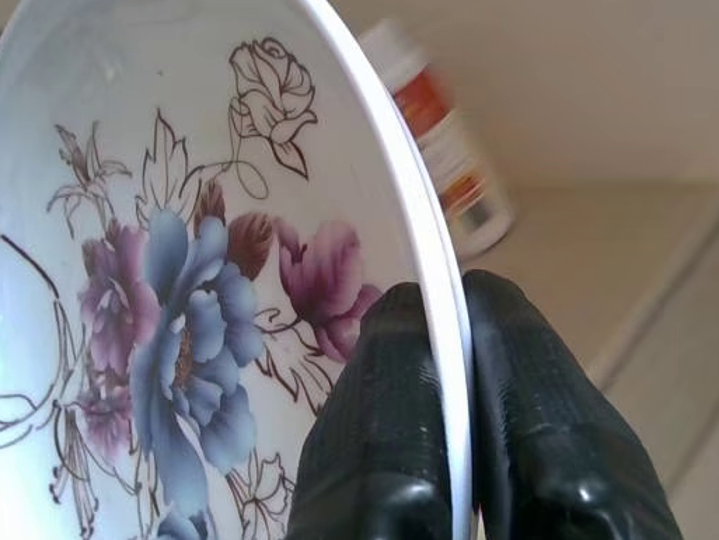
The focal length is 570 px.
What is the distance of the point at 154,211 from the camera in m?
0.156

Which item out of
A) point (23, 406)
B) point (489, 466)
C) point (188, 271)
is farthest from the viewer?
point (23, 406)

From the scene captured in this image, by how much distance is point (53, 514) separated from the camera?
186mm

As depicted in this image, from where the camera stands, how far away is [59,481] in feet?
0.619

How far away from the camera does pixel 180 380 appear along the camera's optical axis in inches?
5.95

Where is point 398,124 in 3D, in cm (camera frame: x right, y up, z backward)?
(0.5, 2.0, -7.7)

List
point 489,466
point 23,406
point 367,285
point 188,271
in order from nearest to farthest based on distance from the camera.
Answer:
point 489,466 < point 367,285 < point 188,271 < point 23,406

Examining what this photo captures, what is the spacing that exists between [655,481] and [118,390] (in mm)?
155

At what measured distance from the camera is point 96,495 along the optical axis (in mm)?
181

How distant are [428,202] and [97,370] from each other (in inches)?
5.70

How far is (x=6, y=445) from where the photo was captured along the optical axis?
192 mm

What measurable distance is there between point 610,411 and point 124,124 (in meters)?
0.147

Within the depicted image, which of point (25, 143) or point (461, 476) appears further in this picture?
point (25, 143)

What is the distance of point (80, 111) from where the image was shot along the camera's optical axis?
0.553 feet

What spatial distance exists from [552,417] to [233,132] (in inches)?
3.99

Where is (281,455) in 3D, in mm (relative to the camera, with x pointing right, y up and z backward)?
(-18, -42, -131)

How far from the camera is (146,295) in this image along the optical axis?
160 mm

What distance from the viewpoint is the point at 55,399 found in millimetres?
194

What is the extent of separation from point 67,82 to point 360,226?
108 millimetres

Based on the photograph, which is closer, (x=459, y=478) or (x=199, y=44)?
(x=459, y=478)

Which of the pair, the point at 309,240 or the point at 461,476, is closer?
the point at 461,476

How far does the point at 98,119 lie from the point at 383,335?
0.436 ft

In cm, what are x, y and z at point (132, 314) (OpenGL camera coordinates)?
(-6.4, -1.3, -16.6)
